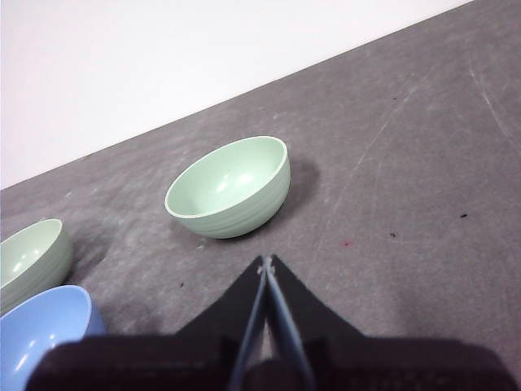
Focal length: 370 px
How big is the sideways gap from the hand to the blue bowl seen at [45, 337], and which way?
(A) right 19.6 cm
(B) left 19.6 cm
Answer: B
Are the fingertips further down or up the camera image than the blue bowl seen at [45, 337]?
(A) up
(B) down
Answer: A
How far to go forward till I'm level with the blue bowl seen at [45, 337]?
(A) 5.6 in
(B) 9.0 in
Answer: A
